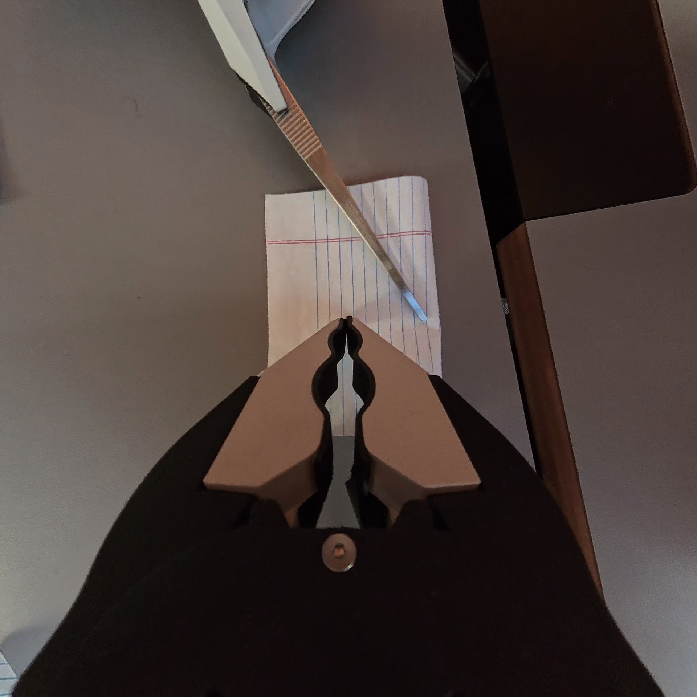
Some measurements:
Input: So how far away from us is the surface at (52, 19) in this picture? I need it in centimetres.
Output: roughly 16.5 cm
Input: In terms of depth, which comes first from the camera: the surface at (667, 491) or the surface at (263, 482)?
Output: the surface at (263, 482)
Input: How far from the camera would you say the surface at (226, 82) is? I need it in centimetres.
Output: roughly 16.3 cm
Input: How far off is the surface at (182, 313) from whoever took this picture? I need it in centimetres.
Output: roughly 15.7 cm
